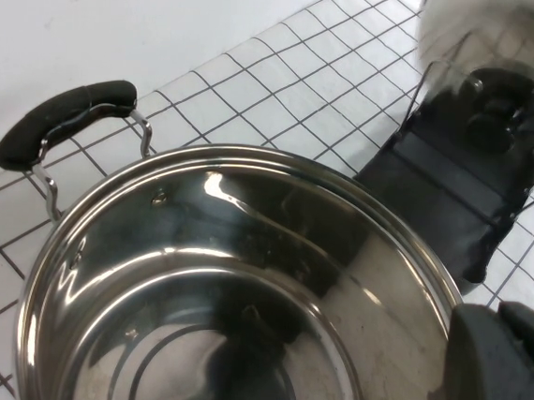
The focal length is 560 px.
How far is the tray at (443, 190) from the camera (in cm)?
54.0
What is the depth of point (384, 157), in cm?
53.4
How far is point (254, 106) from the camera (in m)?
0.543
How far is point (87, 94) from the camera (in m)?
0.283
